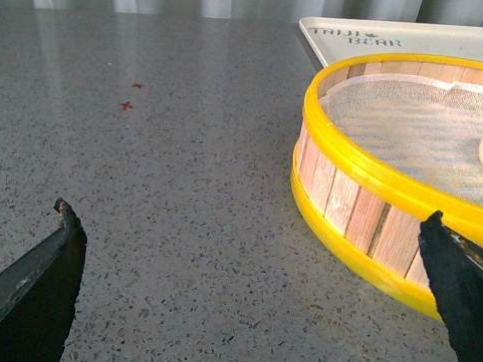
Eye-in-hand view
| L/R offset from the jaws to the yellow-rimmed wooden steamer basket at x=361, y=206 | 0.068 m to the right |
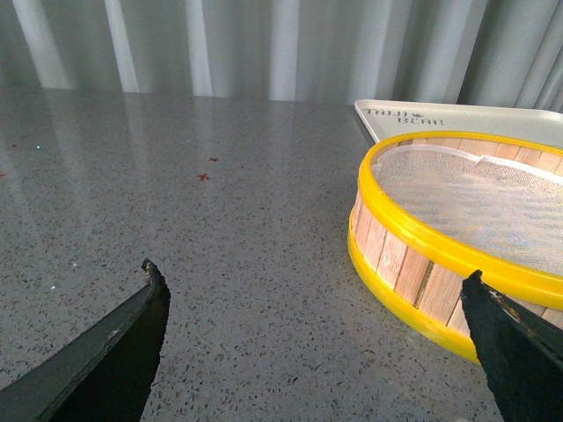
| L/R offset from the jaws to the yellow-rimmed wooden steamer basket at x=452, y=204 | 0.139 m to the right |
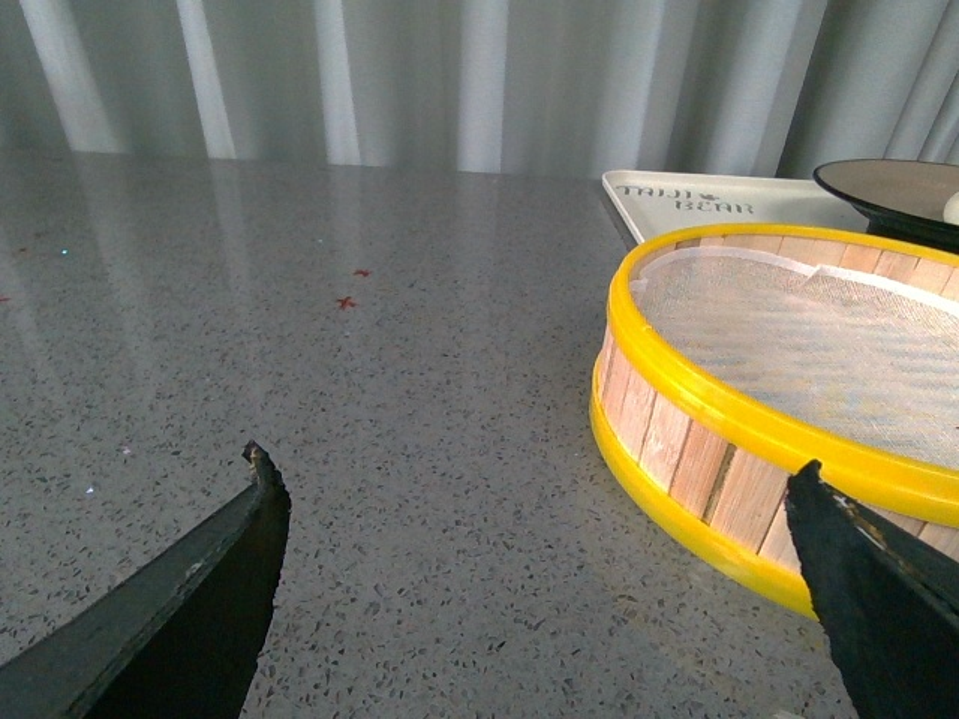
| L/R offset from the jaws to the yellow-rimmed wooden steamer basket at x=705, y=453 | 0.069 m to the right |
